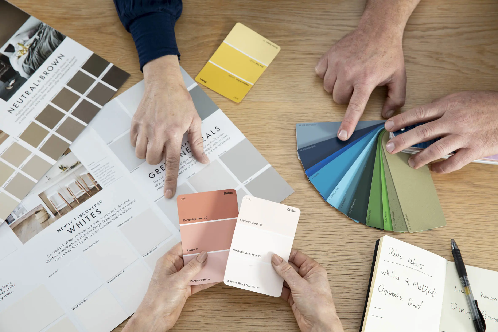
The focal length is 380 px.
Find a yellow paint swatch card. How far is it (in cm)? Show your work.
Location: (238, 62)
Edges: (212, 89), (263, 36)
Size in pixels = √((263 − 212)² + (89 − 36)²) = 74 px
Real size ≈ 10.2 cm
Depth = focal length × real size / size in pixels = 380 × 10.2 / 74 = 52.4 cm
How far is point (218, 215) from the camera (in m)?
0.438
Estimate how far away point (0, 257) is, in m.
0.448
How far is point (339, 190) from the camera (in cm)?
47.6
